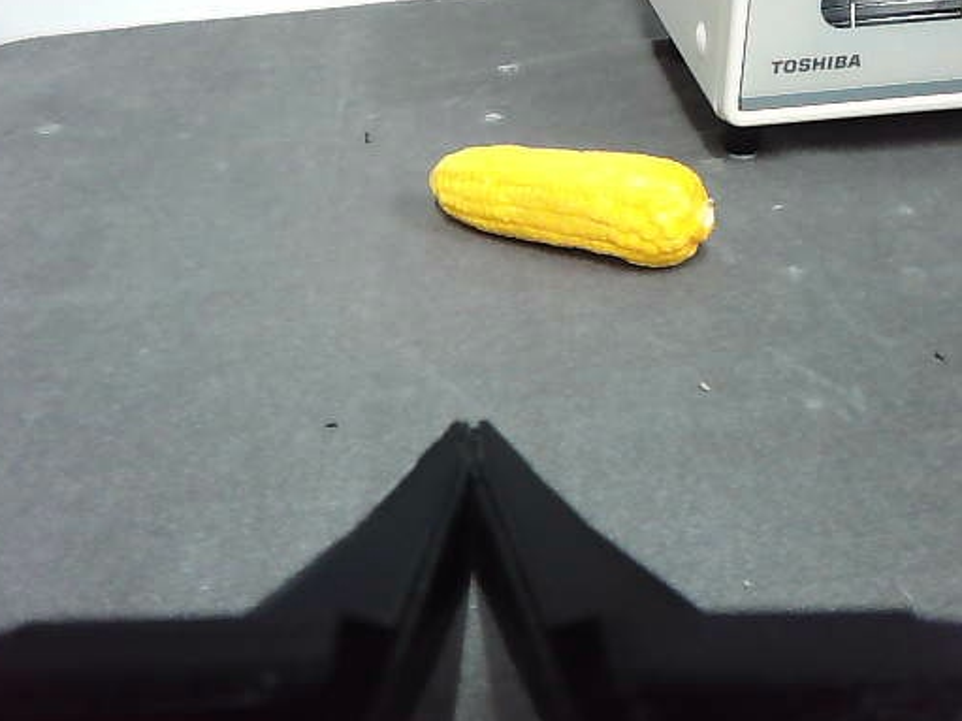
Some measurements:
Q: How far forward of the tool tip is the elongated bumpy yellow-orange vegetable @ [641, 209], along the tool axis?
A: 8.9 inches
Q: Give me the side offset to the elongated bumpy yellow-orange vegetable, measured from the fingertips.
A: 2.7 inches to the right
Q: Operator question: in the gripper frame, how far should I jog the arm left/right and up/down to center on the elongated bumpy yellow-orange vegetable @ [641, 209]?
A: 2.7 inches to the right, 0.9 inches down
